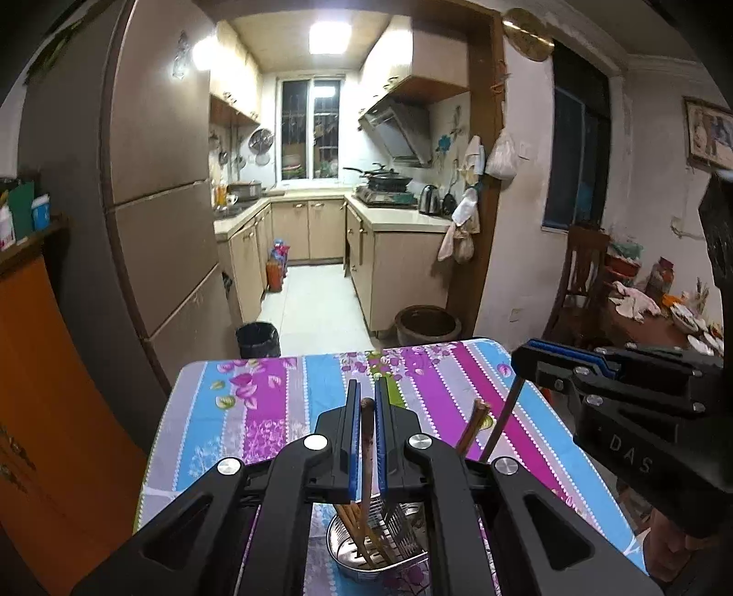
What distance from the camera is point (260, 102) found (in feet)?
7.782

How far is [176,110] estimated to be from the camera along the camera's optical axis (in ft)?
1.769

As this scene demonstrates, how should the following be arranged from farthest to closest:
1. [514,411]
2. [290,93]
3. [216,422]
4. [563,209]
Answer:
[290,93], [563,209], [514,411], [216,422]

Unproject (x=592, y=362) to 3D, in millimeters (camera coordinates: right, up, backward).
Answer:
(115, -25, -108)

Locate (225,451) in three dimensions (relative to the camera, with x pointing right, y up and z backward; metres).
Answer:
(-0.232, -0.230, -0.385)

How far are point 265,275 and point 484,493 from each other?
2544mm

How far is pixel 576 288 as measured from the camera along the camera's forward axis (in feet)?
5.084

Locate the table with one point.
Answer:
[284, 394]

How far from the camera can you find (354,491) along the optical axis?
70 millimetres

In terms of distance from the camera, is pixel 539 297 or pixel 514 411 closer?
pixel 514 411

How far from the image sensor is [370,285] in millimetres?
1742

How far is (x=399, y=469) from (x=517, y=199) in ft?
5.086

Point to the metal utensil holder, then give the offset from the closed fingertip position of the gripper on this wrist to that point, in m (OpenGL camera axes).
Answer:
[348, 550], offset (-0.021, -0.270, -0.135)

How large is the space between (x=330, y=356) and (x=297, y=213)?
252.7 cm

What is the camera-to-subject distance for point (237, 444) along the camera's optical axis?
402 millimetres

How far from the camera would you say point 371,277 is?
168.9cm

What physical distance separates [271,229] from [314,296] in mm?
895

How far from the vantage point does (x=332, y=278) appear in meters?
2.831

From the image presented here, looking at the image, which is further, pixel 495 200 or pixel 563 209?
pixel 563 209
